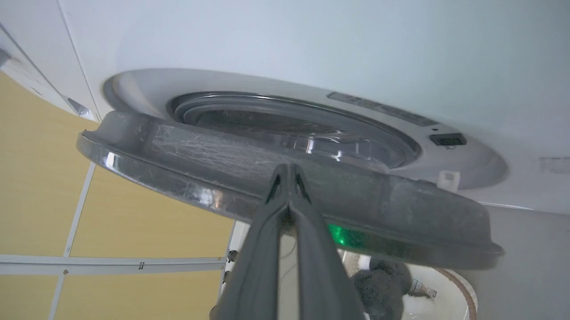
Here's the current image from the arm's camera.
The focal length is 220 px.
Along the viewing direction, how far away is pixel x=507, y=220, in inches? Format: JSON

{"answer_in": 18.1}

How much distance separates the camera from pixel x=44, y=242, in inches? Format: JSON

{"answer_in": 29.1}

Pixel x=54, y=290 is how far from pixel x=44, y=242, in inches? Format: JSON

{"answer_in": 7.3}

